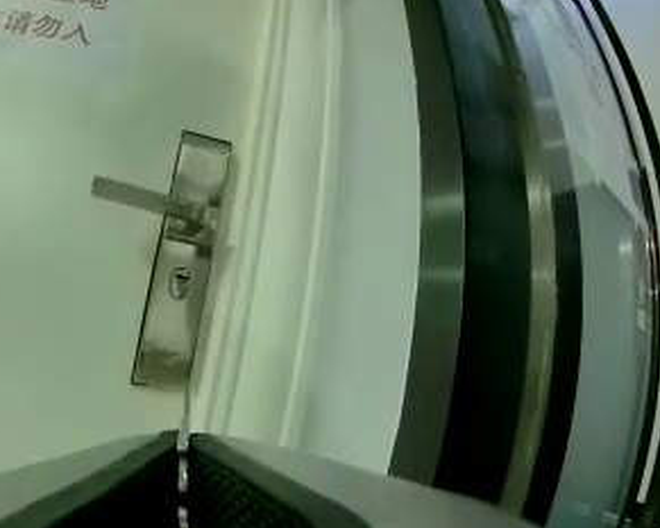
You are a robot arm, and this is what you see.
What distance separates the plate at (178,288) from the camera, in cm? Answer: 37.2cm
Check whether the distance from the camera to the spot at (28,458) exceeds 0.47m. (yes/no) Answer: no
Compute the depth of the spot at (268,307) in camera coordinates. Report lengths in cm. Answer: 40.2cm
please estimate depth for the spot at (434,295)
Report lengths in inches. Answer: 21.0in
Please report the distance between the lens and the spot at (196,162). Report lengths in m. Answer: 0.411m
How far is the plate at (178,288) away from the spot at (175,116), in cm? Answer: 23.7cm
